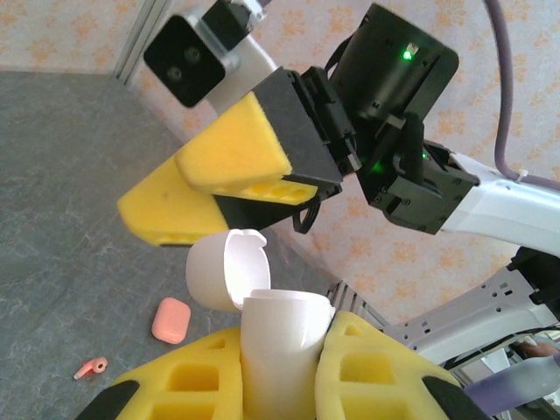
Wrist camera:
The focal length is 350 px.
- I'm curious how wide the pink case is.
A) 43 mm
B) 67 mm
- A)
